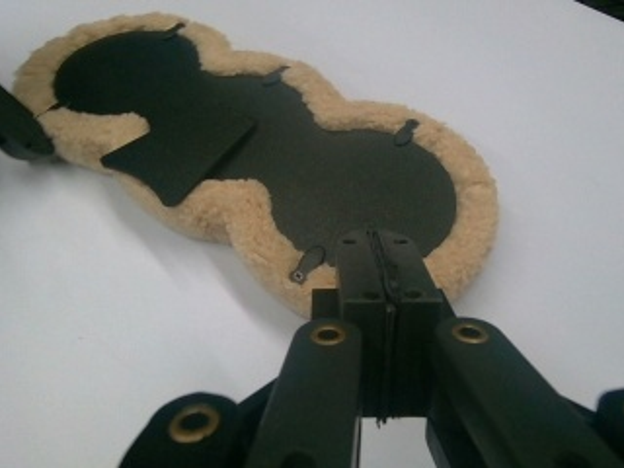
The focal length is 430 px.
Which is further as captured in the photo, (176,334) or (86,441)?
(176,334)

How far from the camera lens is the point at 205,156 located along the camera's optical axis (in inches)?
8.91

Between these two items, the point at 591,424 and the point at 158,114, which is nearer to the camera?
the point at 591,424

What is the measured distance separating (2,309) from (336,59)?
10.05 inches

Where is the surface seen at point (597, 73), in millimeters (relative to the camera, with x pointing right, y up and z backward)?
(213, 120, -302)

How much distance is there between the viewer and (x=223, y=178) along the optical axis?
0.727ft

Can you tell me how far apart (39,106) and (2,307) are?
120mm

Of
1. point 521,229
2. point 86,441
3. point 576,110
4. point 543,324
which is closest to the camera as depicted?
point 86,441

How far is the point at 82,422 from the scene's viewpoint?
175 millimetres

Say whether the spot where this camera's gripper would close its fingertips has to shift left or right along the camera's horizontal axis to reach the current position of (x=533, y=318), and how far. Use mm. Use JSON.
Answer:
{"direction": "right", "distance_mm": 90}

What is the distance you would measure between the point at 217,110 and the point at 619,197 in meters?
0.239

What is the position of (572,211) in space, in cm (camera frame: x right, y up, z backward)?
(14.7, 1.3, -23.0)

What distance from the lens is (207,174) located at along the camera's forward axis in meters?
0.221

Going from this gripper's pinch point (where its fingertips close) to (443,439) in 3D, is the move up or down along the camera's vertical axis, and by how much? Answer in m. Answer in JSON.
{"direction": "down", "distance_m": 0.028}

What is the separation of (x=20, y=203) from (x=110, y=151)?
2.32 inches

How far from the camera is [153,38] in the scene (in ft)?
0.946

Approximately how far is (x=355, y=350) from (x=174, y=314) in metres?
0.152

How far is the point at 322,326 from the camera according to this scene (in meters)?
0.075

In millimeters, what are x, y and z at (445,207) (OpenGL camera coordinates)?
(67, 13, -208)

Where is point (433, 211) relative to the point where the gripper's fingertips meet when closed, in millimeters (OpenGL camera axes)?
(45, 18, -95)

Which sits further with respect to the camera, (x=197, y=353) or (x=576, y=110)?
(x=576, y=110)

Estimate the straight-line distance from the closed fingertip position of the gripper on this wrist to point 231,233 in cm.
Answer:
10.9

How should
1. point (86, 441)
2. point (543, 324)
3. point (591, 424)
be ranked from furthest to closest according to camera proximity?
point (543, 324), point (86, 441), point (591, 424)

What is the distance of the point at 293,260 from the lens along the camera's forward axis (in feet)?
0.638

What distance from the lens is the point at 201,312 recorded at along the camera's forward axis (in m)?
0.201

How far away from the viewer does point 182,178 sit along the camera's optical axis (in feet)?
0.720

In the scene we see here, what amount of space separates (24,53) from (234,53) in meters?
0.169
